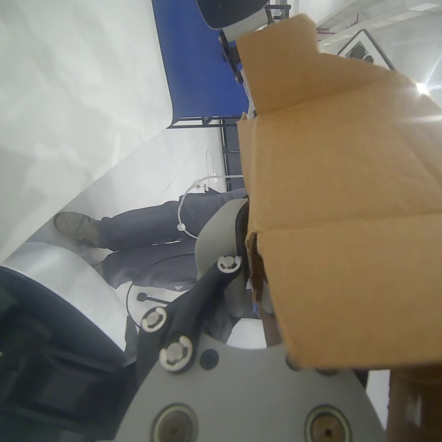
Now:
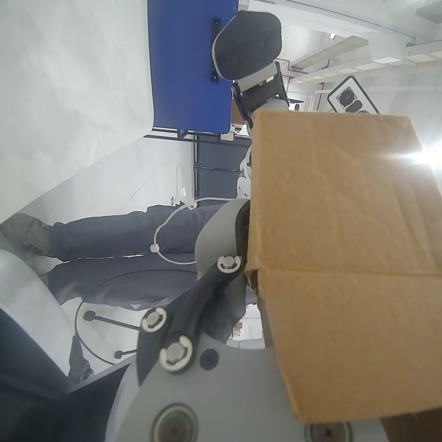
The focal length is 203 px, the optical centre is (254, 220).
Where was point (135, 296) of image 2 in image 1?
[176, 278]
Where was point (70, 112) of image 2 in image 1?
[89, 116]
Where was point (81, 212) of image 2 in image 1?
[124, 205]
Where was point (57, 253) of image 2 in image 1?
[108, 244]
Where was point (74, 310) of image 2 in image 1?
[125, 293]
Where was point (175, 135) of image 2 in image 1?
[201, 122]
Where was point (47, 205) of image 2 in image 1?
[93, 202]
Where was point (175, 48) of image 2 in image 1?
[186, 32]
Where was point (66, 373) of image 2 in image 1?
[122, 349]
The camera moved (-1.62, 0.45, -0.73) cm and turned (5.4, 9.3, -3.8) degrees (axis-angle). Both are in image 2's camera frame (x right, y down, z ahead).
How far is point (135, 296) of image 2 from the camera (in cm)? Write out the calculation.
In image 1: (176, 278)
Lens distortion: small
Corrected for the turn = (176, 278) rotated by (-5.4, -9.3, 3.8) degrees = (127, 298)
Shift in x = 127 - 135 = -8 px, too small to triangulate
Estimated depth: about 70.8 cm
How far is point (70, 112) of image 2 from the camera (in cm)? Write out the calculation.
In image 1: (89, 116)
Lens distortion: too large to triangulate
Estimated depth: about 21.5 cm
